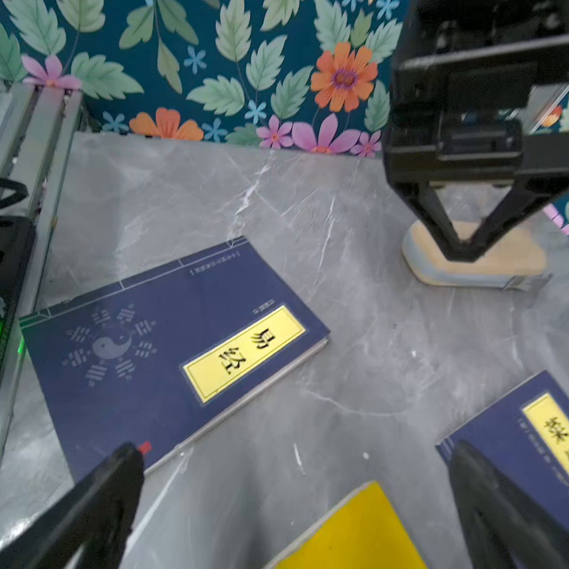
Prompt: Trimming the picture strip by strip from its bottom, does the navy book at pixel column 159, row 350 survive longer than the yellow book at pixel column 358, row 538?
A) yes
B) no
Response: A

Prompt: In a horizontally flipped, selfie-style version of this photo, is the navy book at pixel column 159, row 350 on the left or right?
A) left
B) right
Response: B

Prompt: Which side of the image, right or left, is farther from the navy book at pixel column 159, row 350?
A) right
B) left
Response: A

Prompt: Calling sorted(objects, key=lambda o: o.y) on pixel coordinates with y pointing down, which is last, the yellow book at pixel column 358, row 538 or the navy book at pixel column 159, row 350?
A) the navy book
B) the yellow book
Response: B

